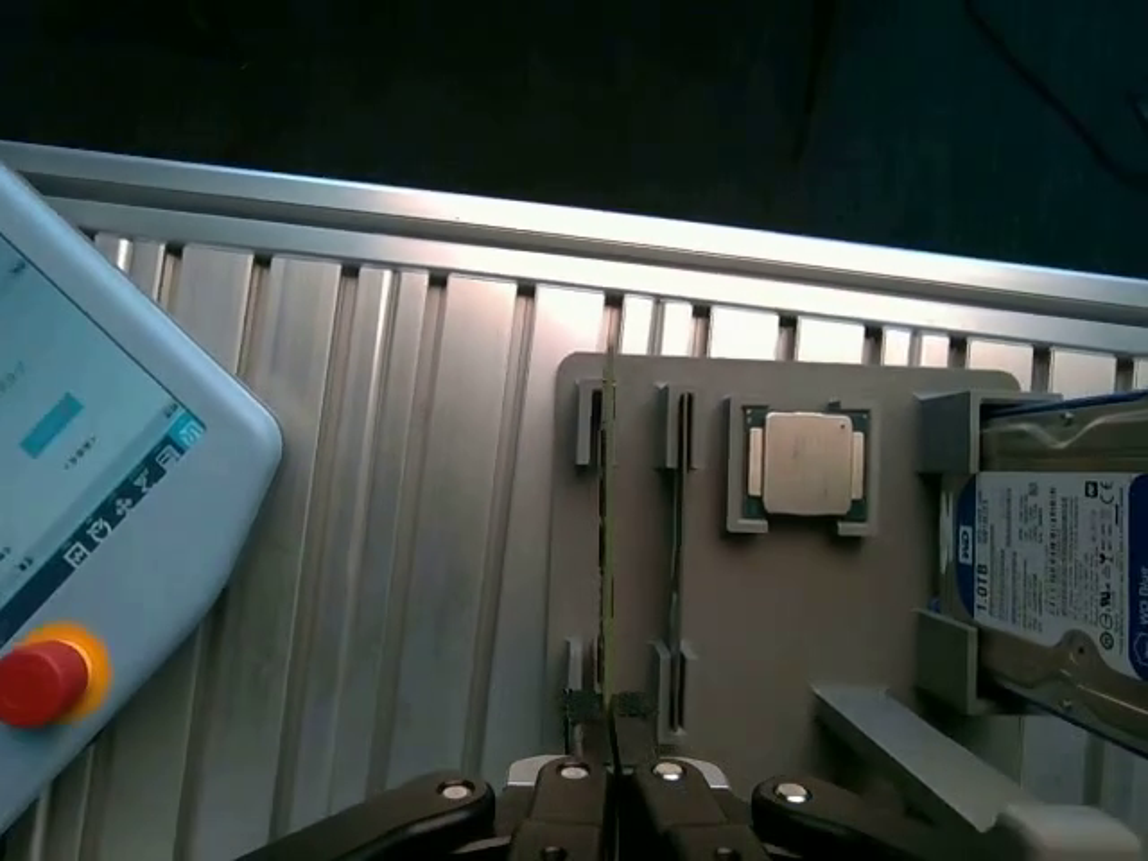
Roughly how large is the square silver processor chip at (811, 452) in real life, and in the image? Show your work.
True size ≈ 4.3 cm
Edge pixels: (811, 413), (811, 515)
Apparent size = 515 - 413 = 102 px
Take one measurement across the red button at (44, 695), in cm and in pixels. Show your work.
True size ≈ 2.9 cm
Edge pixels: (44, 643), (44, 725)
Apparent size = 725 - 643 = 82 px
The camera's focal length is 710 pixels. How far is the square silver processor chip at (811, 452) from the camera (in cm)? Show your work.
Distance from the camera = focal length * true size / apparent size = 710 * 4.3 / 102 = 29.9 cm
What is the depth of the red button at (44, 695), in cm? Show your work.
Distance from the camera = focal length * true size / apparent size = 710 * 2.9 / 82 = 25.1 cm
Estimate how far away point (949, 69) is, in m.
1.218
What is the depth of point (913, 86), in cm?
121.1
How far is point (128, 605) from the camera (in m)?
0.269
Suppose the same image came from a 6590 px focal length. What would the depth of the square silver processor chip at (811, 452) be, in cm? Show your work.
Distance from the camera = focal length * true size / apparent size = 6590 * 4.3 / 102 = 277.8 cm
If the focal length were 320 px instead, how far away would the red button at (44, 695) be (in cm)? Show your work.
Distance from the camera = focal length * true size / apparent size = 320 * 2.9 / 82 = 11.3 cm
